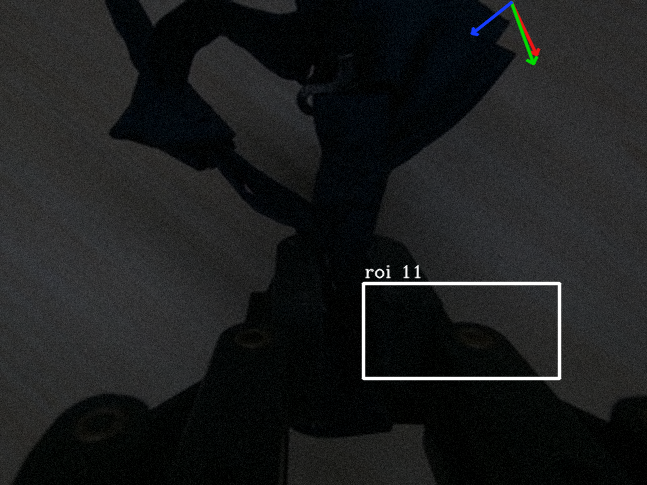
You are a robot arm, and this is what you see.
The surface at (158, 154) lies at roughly 0.161 metres from the camera.
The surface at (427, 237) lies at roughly 0.158 metres from the camera.
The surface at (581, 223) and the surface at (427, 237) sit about 0.056 metres from each other.
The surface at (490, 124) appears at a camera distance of 0.167 metres.
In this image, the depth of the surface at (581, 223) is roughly 0.162 metres.
